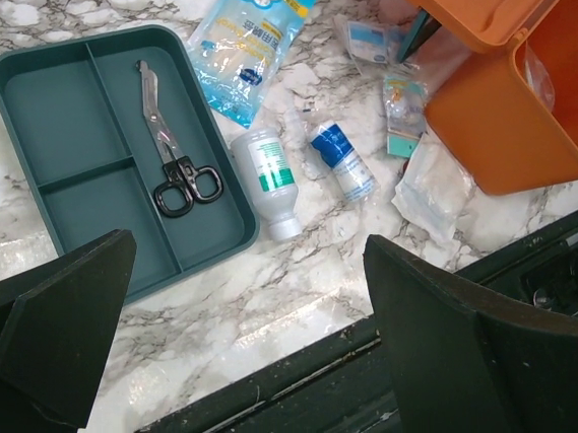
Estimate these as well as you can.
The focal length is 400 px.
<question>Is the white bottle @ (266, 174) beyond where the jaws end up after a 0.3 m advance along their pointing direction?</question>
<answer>no</answer>
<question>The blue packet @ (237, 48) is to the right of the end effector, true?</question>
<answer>no</answer>
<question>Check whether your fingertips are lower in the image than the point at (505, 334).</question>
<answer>no</answer>
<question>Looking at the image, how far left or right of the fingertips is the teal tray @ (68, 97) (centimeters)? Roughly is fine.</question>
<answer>16 cm to the left</answer>
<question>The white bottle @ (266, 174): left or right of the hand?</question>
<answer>right</answer>
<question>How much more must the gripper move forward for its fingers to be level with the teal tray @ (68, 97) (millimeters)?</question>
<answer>199 mm</answer>
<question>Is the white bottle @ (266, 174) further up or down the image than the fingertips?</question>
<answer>up</answer>
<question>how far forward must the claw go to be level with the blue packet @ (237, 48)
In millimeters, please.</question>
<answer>283 mm</answer>
